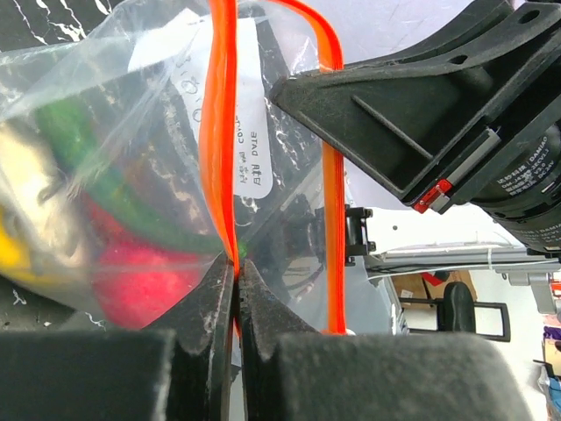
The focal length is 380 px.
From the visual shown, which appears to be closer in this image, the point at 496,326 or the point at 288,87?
the point at 288,87

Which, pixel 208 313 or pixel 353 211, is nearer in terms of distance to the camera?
pixel 208 313

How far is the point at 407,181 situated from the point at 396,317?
2.978ft

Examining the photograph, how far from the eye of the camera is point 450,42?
0.193 meters

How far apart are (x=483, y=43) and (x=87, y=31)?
379 millimetres

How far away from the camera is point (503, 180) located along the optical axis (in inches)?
8.09

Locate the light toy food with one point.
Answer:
(130,281)

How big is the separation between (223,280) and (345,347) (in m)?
0.079

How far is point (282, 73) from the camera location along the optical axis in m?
0.189

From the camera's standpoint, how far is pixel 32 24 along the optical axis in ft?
1.106

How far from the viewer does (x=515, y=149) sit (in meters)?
0.184

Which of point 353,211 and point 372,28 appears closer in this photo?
point 353,211

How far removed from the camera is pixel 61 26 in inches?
14.18

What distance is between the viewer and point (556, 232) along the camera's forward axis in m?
0.235

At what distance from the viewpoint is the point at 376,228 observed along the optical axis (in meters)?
0.531

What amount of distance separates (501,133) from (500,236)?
1.256 ft

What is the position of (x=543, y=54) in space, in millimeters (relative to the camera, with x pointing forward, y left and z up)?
(171, -111, 66)

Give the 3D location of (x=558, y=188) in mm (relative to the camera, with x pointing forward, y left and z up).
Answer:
(212, -145, 12)

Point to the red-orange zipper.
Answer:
(219,132)
